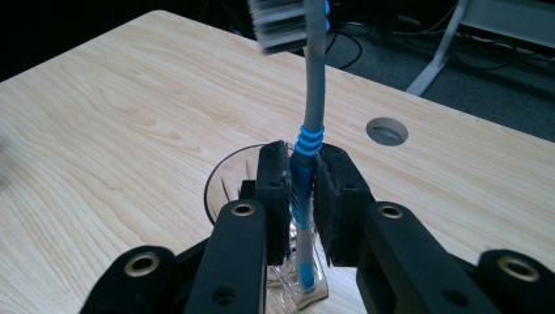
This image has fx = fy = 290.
Between the spot at pixel <478, 32> and the spot at pixel <456, 152>, the one closer to the camera is the spot at pixel <456, 152>.
Of the two, the spot at pixel <134, 144> and the spot at pixel <162, 32>, the one nearest the camera is the spot at pixel <134, 144>.
As far as I can tell, the spot at pixel <216, 59> is 468 mm from the camera.
Measured from the camera, the spot at pixel <68, 34> is 908 mm away.
The image puts the spot at pixel <283, 175> at a depth of 84 mm.
